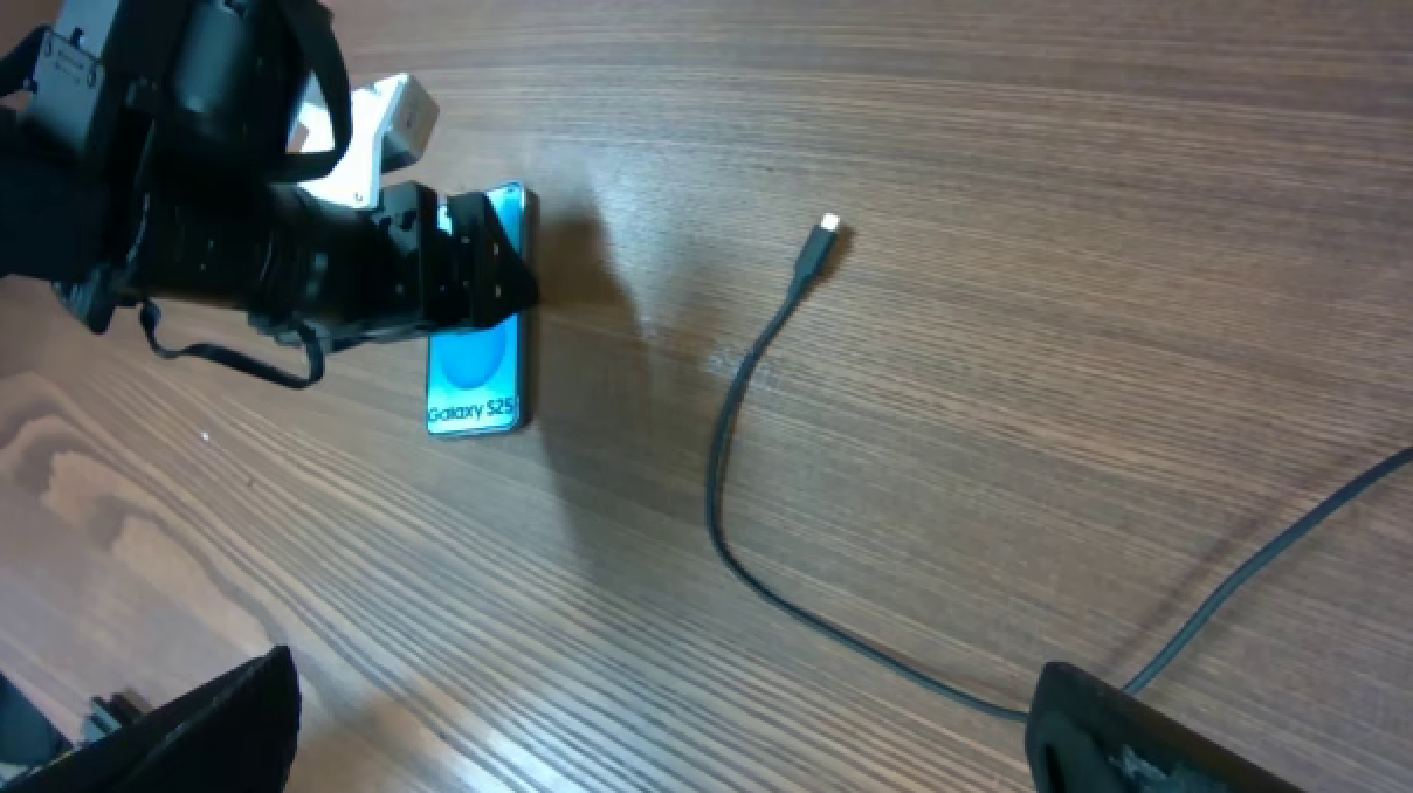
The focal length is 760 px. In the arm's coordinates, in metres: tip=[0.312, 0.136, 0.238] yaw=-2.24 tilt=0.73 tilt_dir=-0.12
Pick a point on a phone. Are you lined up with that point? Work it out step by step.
Phone: pixel (476, 359)
Where the gripper would land, going straight down: (915, 600)
Gap right in the image ≈ -0.230 m
Gap up in the image ≈ 0.125 m
Image right, in the arm's axes = (cos(yaw), sin(yaw)) = (cos(-2.24), sin(-2.24)) = (-0.620, -0.784)
Image up, in the arm's axes = (-sin(yaw), cos(yaw)) = (0.784, -0.620)
Move = gap right × image right + gap up × image up = -0.230 × (-0.620, -0.784) + 0.125 × (0.784, -0.620) = (0.241, 0.103) m
Goal = tip + move = (0.312, 0.136) + (0.241, 0.103) = (0.553, 0.239) m
Distance to move = √(0.241² + 0.103²) = 0.262 m
Lined up (within 0.02 m)? 0.262 ≥ 0.02, so no
